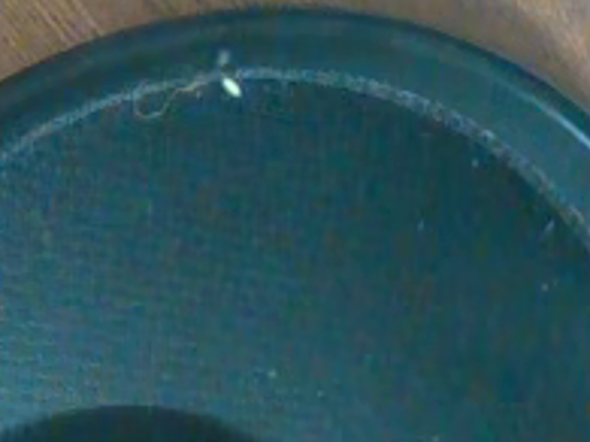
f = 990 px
[request] In this picture, how far from the camera is the surface at 479,146, in inches?
[reply] 12.8 in
[request] What's the range from the camera to the surface at 110,161, in inches?
[reply] 10.5 in
[request] Checking: how far is the surface at 261,125 from my camera right now, in inches?
[reply] 11.3 in
[request] Please estimate how far the surface at 419,16 lies from the surface at 128,204. In inches, please.
[reply] 4.3 in
[request] Say whether the surface at 419,16 sits closer to the lens than the surface at 128,204 does. Return a boolean.
[reply] false
